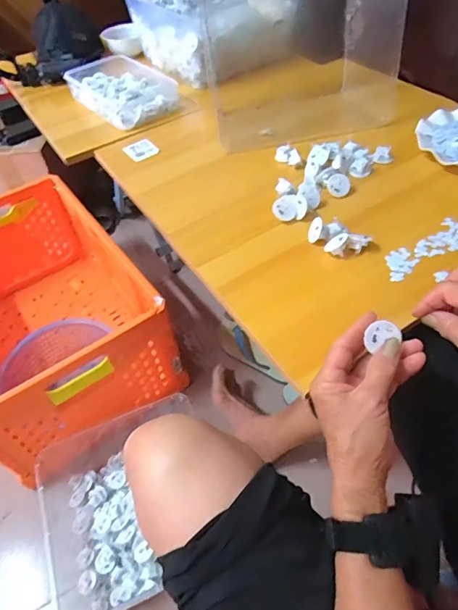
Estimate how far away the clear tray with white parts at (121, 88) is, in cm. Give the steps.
Edges: (78, 67), (163, 115)
Real size ≈ 20.1 cm
Size in the image = √((163 - 78)² + (115 - 67)²) = 98 px
Focal length ≈ 420 px
Depth = focal length · real size / size in the image = 420 · 20.1 / 98 = 86.1 cm
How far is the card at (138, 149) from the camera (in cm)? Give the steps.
Edges: (127, 156), (155, 144)
Real size ≈ 5.3 cm
Size in the image = √((155 - 127)² + (156 - 144)²) = 30 px
Depth = focal length · real size / size in the image = 420 · 5.3 / 30 = 74.2 cm
